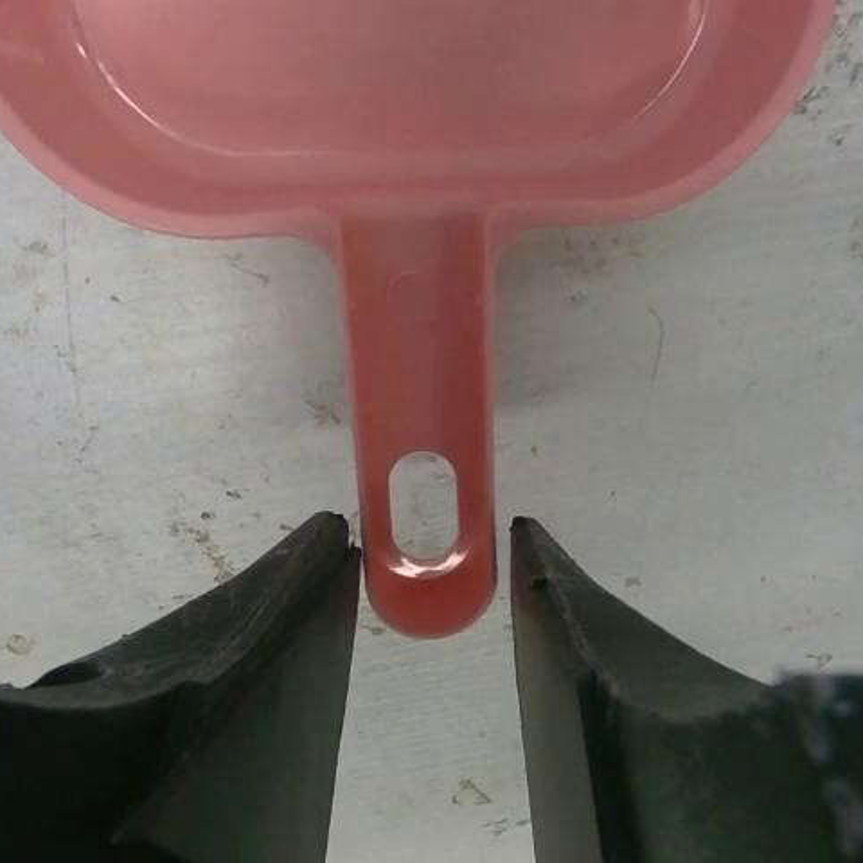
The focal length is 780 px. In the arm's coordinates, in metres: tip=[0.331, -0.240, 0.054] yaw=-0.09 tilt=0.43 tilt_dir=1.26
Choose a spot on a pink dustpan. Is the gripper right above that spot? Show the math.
Pink dustpan: at (396, 108)
Where the gripper would land: (417, 434)
Error right in the image: about -0.002 m
Error up in the image: about 0.072 m
Image right, in the arm's axes = (cos(yaw), sin(yaw)) = (cos(-0.09), sin(-0.09)) = (0.996, -0.090)
Image up, in the arm's axes = (-sin(yaw), cos(yaw)) = (0.090, 0.996)
Move = error right * image right + error up * image up = -0.002 * (0.996, -0.090) + 0.072 * (0.090, 0.996) = (0.004, 0.072) m
Goal = tip + move = (0.331, -0.240) + (0.004, 0.072) = (0.335, -0.168) m
Distance to move = sqrt(0.004^2 + 0.072^2) = 0.072 m
Lined up (within 0.02 m)? 0.072 >= 0.02, so no
